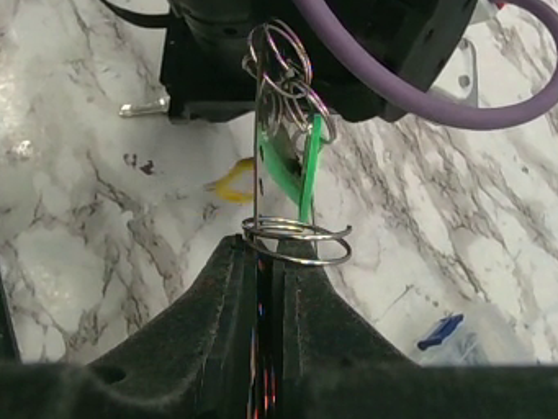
From where this photo was taken, how far away is the surface at [375, 110]?

21.9 cm

Could you figure out which of the surface at [544, 154] and the surface at [28, 239] is farther away?

the surface at [544, 154]

Say the depth of the surface at [347, 277].

42.9 cm

